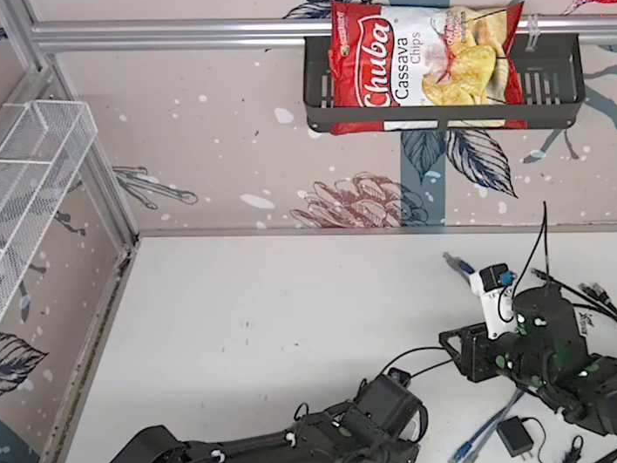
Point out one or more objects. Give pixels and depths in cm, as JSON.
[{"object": "red cassava chips bag", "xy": [381, 53], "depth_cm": 90.7}, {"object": "black cable gold green plug", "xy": [587, 289], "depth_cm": 114.2}]
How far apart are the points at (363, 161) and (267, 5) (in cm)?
32.7
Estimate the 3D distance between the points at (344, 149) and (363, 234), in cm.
19.1
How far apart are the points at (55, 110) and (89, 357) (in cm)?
43.4
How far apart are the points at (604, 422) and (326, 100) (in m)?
0.611
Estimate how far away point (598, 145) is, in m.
1.167
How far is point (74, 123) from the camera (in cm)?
90.1
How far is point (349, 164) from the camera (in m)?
1.192
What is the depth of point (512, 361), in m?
0.782
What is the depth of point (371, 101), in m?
0.916
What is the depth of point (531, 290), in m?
0.753
